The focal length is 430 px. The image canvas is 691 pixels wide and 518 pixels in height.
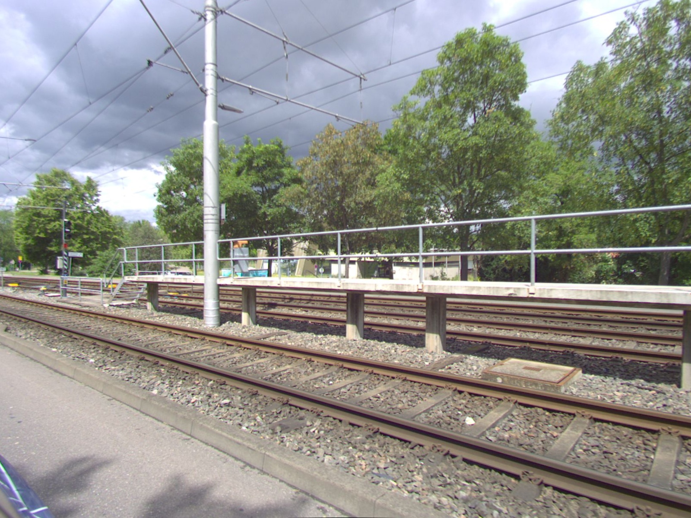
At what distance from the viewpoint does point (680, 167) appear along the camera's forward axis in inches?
536

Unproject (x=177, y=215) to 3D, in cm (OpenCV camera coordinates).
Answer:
(-1338, -340, 3427)

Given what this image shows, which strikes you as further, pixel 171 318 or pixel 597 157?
pixel 597 157

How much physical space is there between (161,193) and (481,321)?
2813cm

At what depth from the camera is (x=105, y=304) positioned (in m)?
14.6

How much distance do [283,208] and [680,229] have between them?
18.6m

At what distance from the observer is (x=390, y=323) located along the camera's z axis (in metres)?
8.86

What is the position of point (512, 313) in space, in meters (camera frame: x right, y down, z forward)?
(4.02, 1.28, 10.40)

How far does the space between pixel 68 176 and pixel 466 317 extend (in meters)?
68.6

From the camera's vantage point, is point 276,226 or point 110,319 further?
point 276,226

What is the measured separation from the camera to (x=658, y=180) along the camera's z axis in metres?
14.6

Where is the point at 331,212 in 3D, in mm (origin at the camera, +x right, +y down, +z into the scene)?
(-886, -2736, 25933)

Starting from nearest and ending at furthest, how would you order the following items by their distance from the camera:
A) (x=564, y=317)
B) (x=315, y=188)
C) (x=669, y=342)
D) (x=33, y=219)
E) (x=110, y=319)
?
(x=669, y=342)
(x=564, y=317)
(x=110, y=319)
(x=315, y=188)
(x=33, y=219)

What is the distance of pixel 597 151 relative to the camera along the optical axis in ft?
48.8

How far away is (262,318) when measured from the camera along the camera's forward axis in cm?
1135

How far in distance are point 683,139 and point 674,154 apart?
1025mm

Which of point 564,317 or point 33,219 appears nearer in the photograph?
point 564,317

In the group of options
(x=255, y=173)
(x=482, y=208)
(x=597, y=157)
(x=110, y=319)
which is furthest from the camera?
(x=255, y=173)

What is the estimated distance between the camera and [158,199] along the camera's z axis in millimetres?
30703

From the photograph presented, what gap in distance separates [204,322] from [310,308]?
128 inches

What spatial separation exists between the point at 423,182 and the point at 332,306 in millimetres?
7502

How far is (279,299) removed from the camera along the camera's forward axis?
52.2 feet

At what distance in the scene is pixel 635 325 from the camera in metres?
8.72
